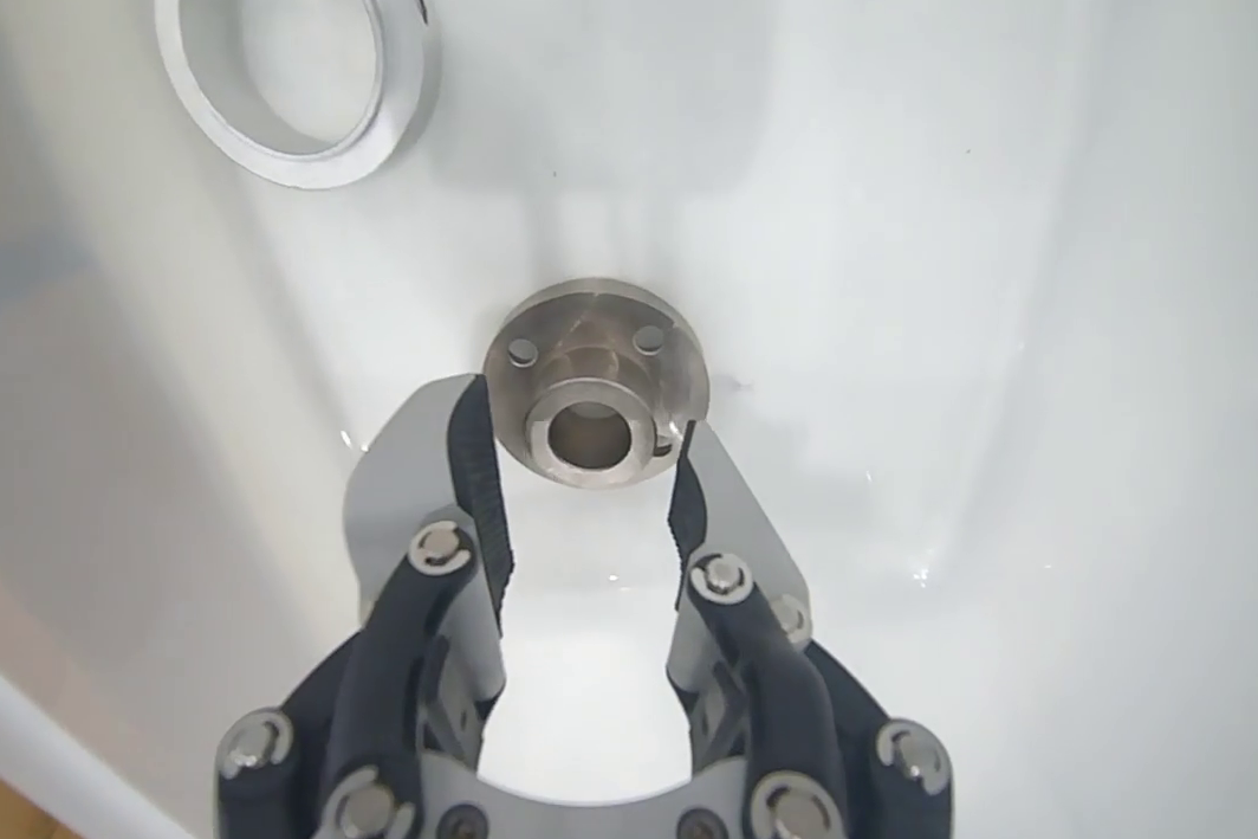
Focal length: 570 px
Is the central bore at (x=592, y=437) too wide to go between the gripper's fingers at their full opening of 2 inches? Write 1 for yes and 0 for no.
0

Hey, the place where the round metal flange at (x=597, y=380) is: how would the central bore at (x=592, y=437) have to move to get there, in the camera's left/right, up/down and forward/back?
0.0 inches to the right, then 0.5 inches up, then 0.1 inches forward

